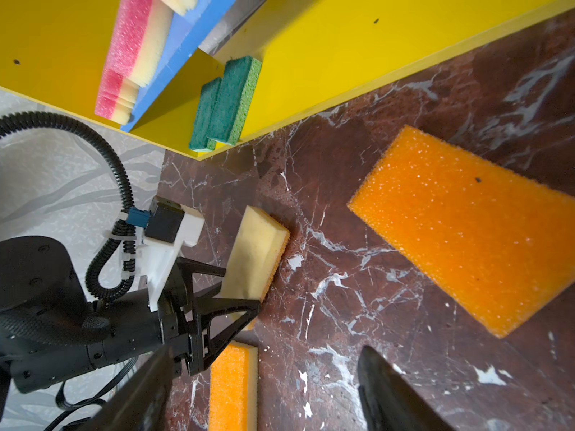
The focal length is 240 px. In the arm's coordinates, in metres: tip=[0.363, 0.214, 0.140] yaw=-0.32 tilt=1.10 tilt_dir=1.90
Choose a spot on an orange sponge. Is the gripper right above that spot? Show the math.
Orange sponge: pixel (502, 238)
Where the gripper would land: (398, 330)
Gap right in the image ≈ 0.068 m
Gap up in the image ≈ 0.048 m
Image right, in the arm's axes = (cos(yaw), sin(yaw)) = (cos(-0.32), sin(-0.32)) = (0.949, -0.315)
Image up, in the arm's axes = (-sin(yaw), cos(yaw)) = (0.315, 0.949)
Move = gap right × image right + gap up × image up = 0.068 × (0.949, -0.315) + 0.048 × (0.315, 0.949) = (0.080, 0.024) m
Goal = tip + move = (0.363, 0.214) + (0.080, 0.024) = (0.443, 0.238) m
Length of the move = √(0.080² + 0.024²) = 0.084 m
Lined up (within 0.02 m)? 0.084 ≥ 0.02, so no
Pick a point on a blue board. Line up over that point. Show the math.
Blue board: pixel (190, 27)
Where the gripper would land: (398, 330)
Gap right in the image ≈ -0.052 m
Gap up in the image ≈ 0.203 m
Image right, in the arm's axes = (cos(yaw), sin(yaw)) = (cos(-0.32), sin(-0.32)) = (0.949, -0.315)
Image up, in the arm's axes = (-sin(yaw), cos(yaw)) = (0.315, 0.949)
Move = gap right × image right + gap up × image up = -0.052 × (0.949, -0.315) + 0.203 × (0.315, 0.949) = (0.015, 0.209) m
Goal = tip + move = (0.363, 0.214) + (0.015, 0.209) = (0.378, 0.423) m
Length of the move = √(0.015² + 0.209²) = 0.210 m
Lined up already (within 0.02 m)? 0.210 ≥ 0.02, so no
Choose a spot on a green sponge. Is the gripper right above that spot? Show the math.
Green sponge: pixel (202, 144)
Where the gripper would land: (398, 330)
Gap right in the image ≈ -0.257 m
Gap up in the image ≈ 0.263 m
Image right, in the arm's axes = (cos(yaw), sin(yaw)) = (cos(-0.32), sin(-0.32)) = (0.949, -0.315)
Image up, in the arm's axes = (-sin(yaw), cos(yaw)) = (0.315, 0.949)
Move = gap right × image right + gap up × image up = -0.257 × (0.949, -0.315) + 0.263 × (0.315, 0.949) = (-0.161, 0.331) m
Goal = tip + move = (0.363, 0.214) + (-0.161, 0.331) = (0.202, 0.545) m
Length of the move = √((-0.161)² + 0.331²) = 0.368 m
Lined up (within 0.02 m)? 0.368 ≥ 0.02, so no
